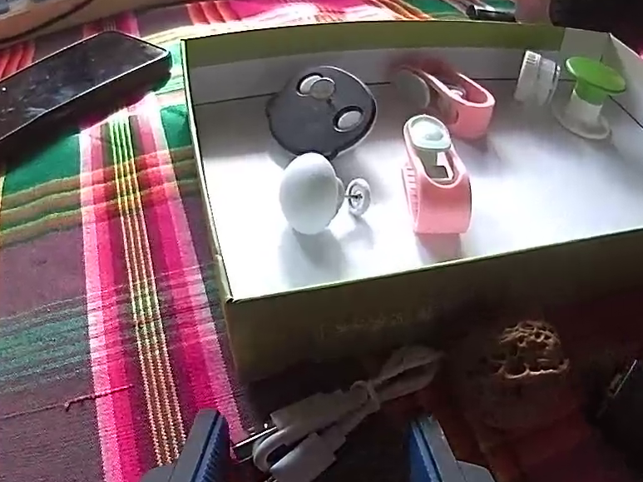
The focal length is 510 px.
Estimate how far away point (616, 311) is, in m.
0.155
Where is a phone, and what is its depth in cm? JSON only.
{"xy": [94, 77], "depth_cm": 22.6}
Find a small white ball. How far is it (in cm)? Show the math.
Pixel: (311, 190)
Edges: (293, 160), (325, 227)
Size in pixels = √((325 - 293)² + (227 - 160)²) = 74 px
True size ≈ 2.3 cm
Depth = focal length × true size / size in pixels = 510 × 2.3 / 74 = 15.9 cm
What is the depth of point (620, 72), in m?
0.236
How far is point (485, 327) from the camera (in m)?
0.124
